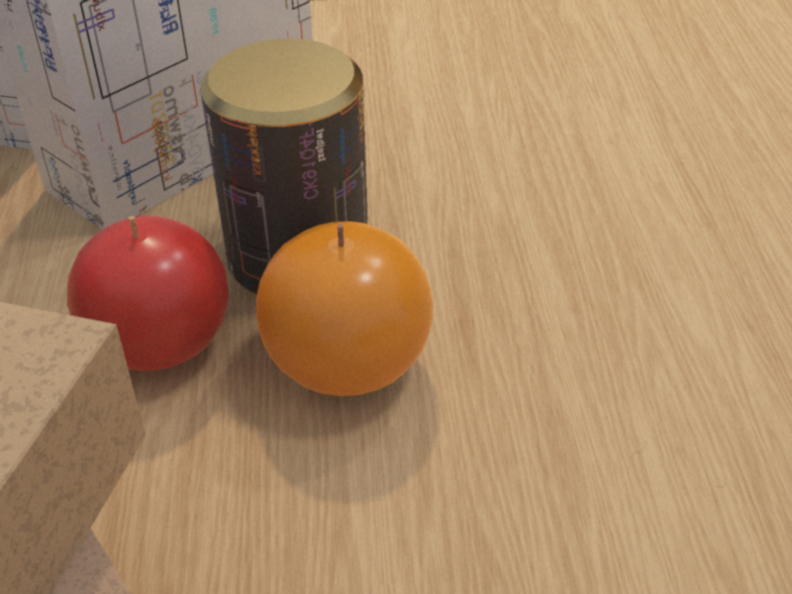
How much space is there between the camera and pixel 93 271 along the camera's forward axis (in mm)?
434

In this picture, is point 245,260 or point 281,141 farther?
point 245,260

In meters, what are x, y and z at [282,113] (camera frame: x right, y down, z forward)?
(-0.049, -0.079, 0.434)

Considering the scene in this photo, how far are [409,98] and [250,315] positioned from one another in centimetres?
21.9

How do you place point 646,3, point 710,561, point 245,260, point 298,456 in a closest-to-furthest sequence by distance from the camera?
1. point 710,561
2. point 298,456
3. point 245,260
4. point 646,3

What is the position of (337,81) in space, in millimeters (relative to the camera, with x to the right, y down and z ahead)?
(-26, -96, 453)

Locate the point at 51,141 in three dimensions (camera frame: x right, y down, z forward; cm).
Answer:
(-18.2, -8.3, 53.7)

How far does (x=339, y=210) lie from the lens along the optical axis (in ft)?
1.562

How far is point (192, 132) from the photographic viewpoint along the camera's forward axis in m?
0.564

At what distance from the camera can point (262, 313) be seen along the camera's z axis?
0.431 metres

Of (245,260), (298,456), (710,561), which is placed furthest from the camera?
(245,260)

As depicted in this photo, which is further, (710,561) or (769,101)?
(769,101)

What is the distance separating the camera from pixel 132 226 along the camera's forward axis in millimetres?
436

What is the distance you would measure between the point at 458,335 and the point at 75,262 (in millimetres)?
180

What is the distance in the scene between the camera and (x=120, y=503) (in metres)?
0.417

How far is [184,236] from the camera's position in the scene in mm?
449

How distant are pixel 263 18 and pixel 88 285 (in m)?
0.208

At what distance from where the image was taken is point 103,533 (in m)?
0.406

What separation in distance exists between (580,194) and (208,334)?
0.235 metres

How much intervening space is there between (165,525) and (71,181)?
0.223 meters

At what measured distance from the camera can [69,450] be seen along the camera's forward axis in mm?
314

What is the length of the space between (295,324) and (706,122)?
33.7cm
